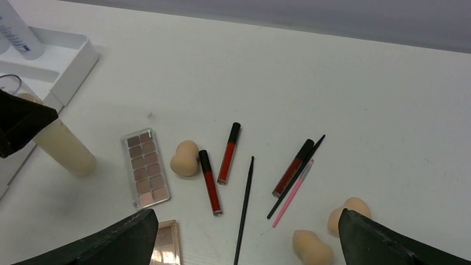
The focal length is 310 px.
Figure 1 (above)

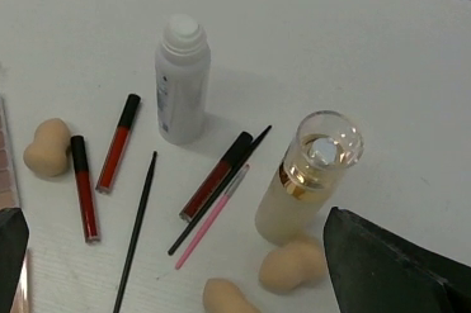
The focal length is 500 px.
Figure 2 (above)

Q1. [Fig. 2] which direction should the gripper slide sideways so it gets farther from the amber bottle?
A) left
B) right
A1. A

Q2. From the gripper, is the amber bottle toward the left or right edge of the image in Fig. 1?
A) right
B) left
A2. B

